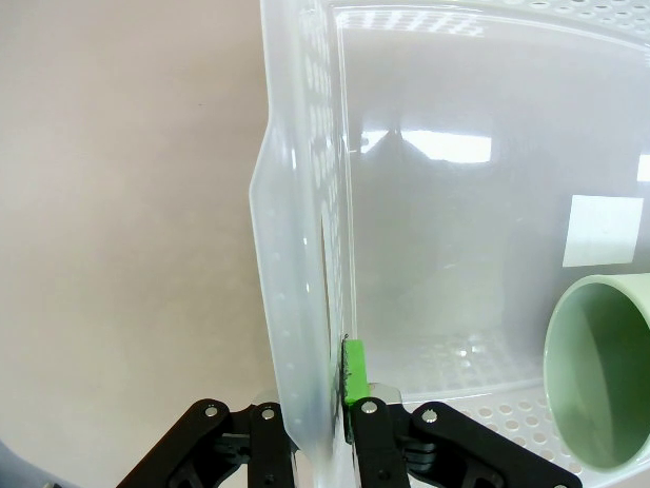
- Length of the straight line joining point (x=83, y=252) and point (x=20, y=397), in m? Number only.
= 0.212
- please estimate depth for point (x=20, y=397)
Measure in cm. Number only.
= 25.5
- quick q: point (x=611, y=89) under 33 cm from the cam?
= Yes.
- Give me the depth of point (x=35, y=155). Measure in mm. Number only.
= 175
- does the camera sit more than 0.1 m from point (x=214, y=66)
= Yes.
